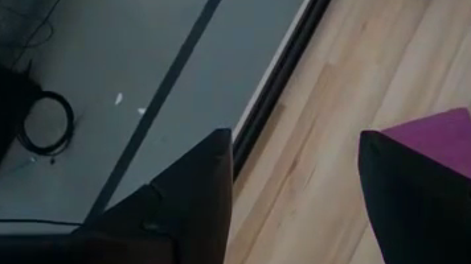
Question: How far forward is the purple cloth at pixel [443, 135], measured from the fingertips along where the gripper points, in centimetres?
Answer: 31.7 cm

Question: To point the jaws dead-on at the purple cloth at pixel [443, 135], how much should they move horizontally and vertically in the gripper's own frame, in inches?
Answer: right by 7.5 in and down by 6.2 in

